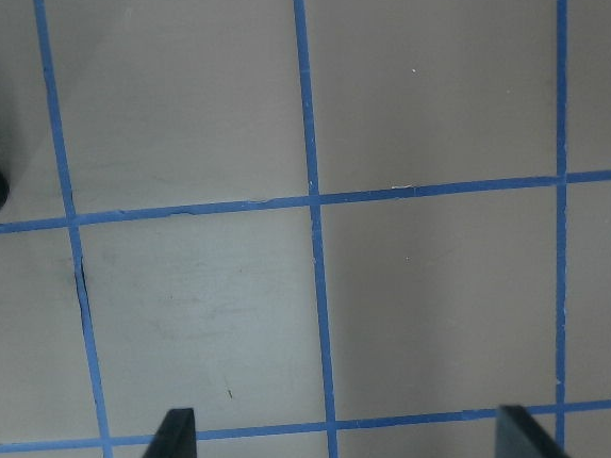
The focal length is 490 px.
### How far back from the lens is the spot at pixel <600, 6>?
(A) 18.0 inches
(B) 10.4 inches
A

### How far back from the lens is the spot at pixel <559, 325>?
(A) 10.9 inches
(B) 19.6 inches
B

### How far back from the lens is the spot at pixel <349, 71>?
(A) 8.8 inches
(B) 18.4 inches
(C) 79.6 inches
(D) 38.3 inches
B

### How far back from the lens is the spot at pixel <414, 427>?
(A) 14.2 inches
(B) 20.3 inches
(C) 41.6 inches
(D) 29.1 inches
B

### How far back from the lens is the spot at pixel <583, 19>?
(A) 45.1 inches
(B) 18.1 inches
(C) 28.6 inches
B

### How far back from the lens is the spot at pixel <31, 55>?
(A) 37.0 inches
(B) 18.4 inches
B

